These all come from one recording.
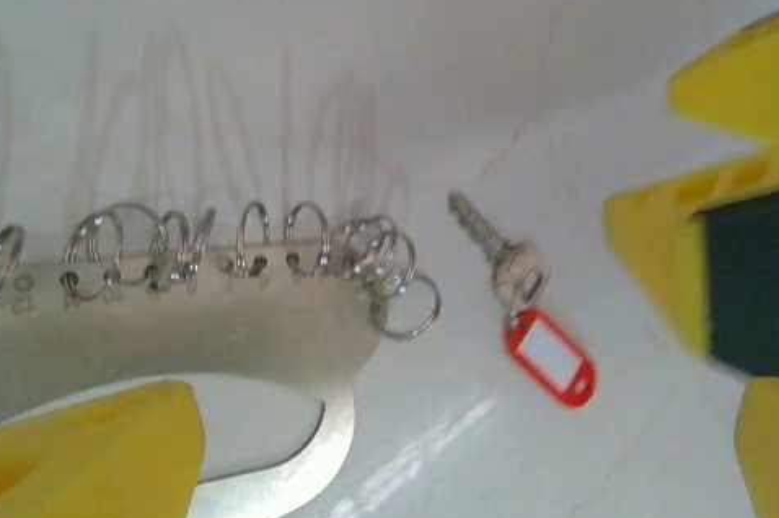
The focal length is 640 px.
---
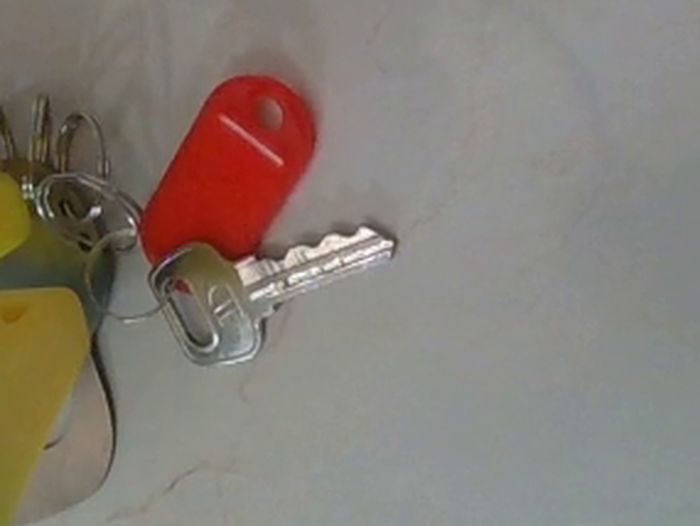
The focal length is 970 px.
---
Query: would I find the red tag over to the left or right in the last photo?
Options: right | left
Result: left
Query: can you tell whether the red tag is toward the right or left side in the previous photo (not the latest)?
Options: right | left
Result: right
